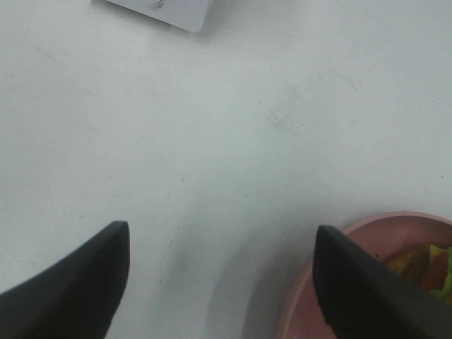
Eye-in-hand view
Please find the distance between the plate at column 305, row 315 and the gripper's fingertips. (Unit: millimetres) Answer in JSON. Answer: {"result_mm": 127}
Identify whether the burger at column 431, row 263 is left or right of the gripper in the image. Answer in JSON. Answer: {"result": "right"}
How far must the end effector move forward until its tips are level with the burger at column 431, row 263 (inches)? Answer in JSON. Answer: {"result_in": 2.8}
